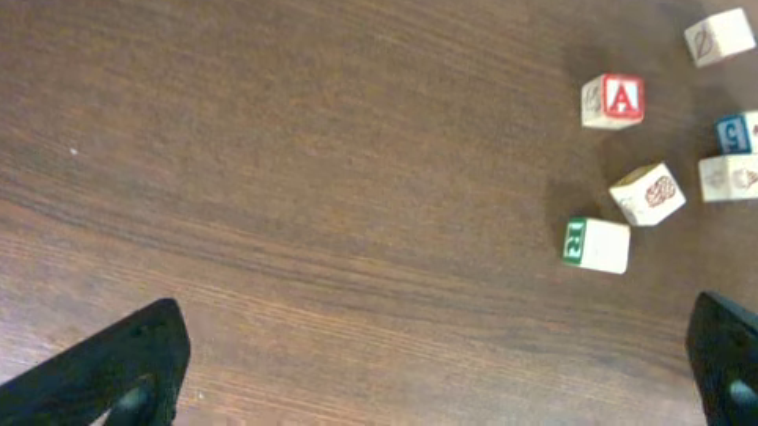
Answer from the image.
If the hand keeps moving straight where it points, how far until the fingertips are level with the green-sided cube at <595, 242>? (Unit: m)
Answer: Still 0.191 m.
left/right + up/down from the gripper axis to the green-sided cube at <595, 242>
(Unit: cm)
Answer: It's 9.7 cm to the right and 12.5 cm down in the gripper's frame.
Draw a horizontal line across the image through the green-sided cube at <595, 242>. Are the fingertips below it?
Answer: Yes.
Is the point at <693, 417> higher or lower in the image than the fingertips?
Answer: The point at <693, 417> is lower in the image.
